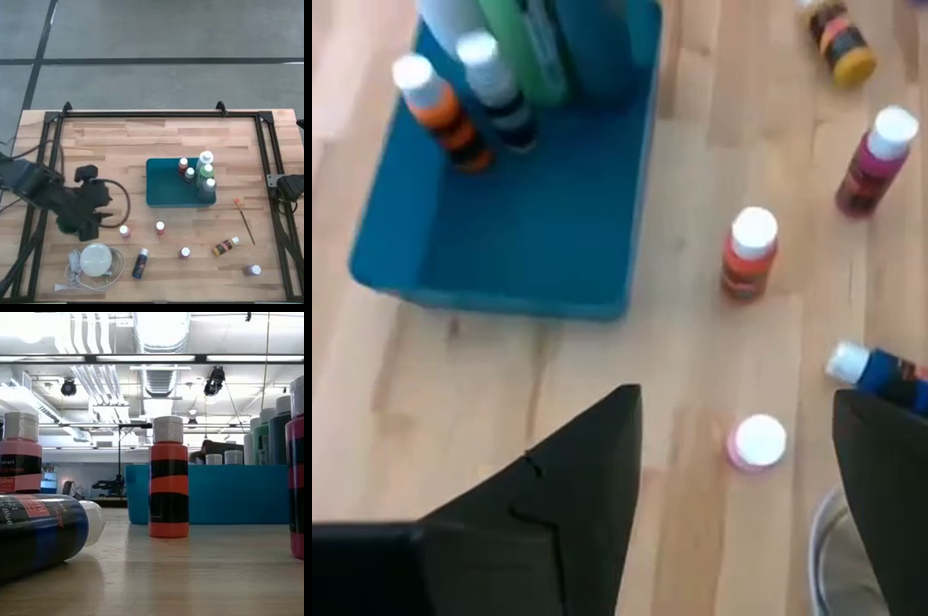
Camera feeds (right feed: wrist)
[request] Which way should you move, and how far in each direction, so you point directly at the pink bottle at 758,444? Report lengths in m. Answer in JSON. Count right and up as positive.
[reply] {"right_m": 0.027, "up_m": -0.109}
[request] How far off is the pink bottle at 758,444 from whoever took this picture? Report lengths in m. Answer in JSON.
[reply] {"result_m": 0.292}
